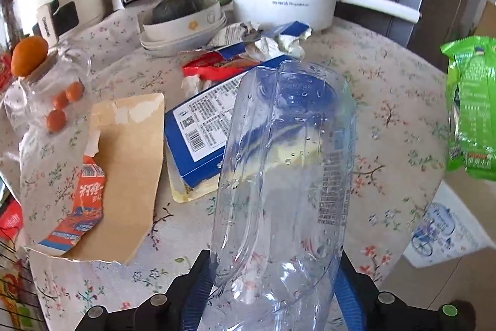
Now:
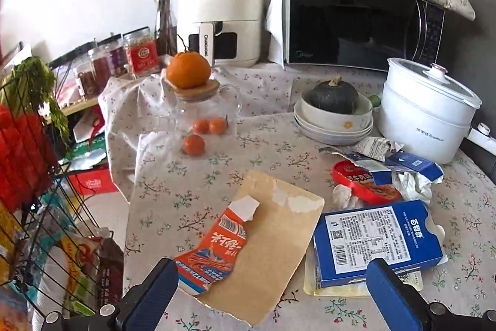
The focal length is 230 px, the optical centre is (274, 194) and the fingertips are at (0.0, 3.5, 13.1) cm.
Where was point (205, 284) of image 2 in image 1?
[73, 240]
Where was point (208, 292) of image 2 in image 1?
[77, 247]
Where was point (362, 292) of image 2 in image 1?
[243, 175]
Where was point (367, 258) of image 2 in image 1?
[228, 130]
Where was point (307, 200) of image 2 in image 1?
[146, 103]
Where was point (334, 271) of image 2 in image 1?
[191, 160]
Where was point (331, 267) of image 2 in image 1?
[187, 157]
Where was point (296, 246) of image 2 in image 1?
[152, 156]
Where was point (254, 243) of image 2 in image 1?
[115, 175]
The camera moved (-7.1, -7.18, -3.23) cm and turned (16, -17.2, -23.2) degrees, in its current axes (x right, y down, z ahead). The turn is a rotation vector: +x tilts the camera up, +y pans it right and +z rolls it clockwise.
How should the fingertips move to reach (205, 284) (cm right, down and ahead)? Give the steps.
In image 1: (73, 240)
Lens distortion: too large to triangulate
Depth: about 21.8 cm
Right of the camera: about -7.1 cm
Down from the camera: about 9.2 cm
From the fingertips = (right, down, depth) - fingertips = (-7.1, 9.2, 21.8) - (0.0, 3.5, 13.1) = (-7.1, 5.7, 8.7) cm
If I closed now, would that point be between the fingertips? no
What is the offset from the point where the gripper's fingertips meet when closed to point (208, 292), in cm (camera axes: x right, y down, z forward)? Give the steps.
In image 1: (77, 247)
Lens distortion: too large to triangulate
Depth: about 21.2 cm
Right of the camera: about -6.7 cm
Down from the camera: about 10.0 cm
From the fingertips = (right, down, depth) - fingertips = (-6.7, 10.0, 21.2) - (0.0, 3.5, 13.1) = (-6.7, 6.5, 8.1) cm
If I closed now, would that point be between the fingertips? no
